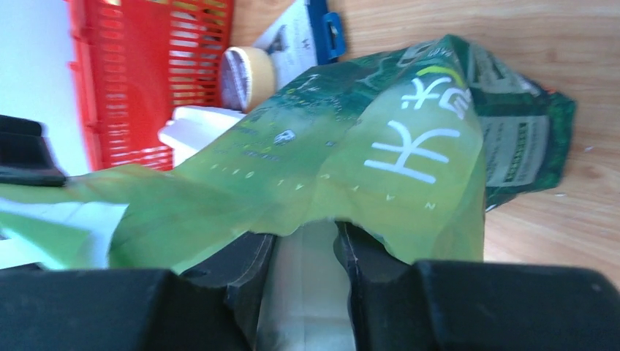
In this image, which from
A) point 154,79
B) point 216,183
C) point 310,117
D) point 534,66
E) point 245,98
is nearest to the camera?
point 216,183

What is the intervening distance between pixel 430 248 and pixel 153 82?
56.1cm

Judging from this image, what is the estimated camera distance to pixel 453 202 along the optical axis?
0.389 feet

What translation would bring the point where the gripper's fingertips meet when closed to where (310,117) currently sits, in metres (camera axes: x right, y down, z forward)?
(0.008, -0.054, 0.051)

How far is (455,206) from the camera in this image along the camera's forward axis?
11.8cm

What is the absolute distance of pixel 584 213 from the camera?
0.212 meters

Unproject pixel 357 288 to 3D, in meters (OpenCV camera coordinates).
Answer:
(0.010, 0.023, 0.064)

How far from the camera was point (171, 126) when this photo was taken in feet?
1.480

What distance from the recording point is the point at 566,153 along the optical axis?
20.9 cm

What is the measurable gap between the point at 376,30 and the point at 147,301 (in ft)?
1.143

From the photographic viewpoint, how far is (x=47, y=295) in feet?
0.107

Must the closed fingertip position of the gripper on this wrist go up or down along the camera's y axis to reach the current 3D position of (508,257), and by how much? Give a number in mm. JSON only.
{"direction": "down", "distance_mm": 50}

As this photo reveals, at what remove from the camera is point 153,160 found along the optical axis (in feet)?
2.027

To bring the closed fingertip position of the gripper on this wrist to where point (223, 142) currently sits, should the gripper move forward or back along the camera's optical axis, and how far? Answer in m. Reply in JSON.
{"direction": "forward", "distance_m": 0.061}

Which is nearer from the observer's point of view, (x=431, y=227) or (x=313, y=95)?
(x=431, y=227)

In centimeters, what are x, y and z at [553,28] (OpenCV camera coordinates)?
(16.8, -9.9, 21.1)

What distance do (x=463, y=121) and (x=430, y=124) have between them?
0.044 feet

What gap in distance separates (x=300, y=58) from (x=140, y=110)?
13.14 inches

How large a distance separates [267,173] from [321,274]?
8.8 cm

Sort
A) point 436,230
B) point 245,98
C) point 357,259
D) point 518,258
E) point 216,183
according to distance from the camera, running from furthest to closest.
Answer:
point 245,98 > point 518,258 > point 216,183 > point 436,230 > point 357,259

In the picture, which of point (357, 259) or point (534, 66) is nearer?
point (357, 259)

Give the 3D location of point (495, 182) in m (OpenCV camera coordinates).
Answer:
(0.117, 0.005, 0.193)

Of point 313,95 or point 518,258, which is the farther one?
point 518,258

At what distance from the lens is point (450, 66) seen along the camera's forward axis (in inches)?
5.98

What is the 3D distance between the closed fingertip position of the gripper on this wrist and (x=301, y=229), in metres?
0.037

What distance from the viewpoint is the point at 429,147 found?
0.135 metres

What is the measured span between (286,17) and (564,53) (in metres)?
0.294
